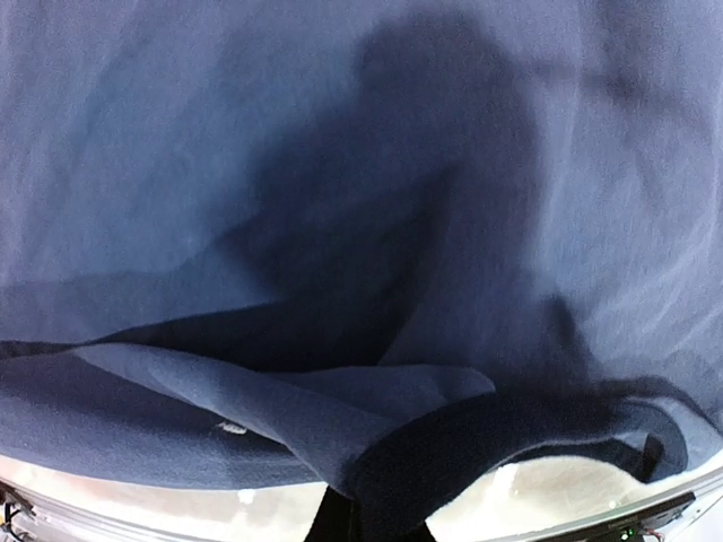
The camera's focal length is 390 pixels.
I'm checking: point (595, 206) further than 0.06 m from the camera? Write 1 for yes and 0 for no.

1

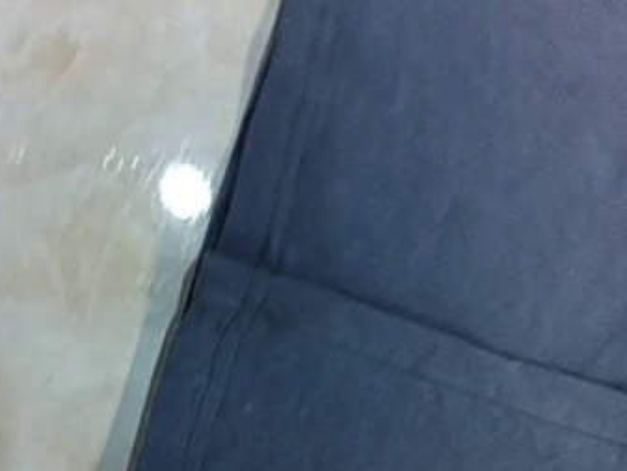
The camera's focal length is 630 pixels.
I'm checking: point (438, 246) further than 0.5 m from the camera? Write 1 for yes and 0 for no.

0

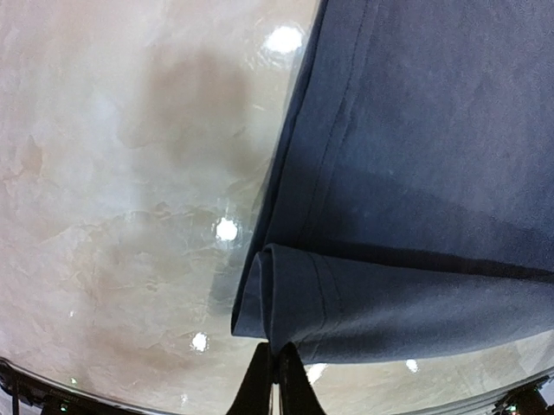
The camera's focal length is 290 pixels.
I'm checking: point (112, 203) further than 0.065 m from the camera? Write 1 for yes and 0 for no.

1

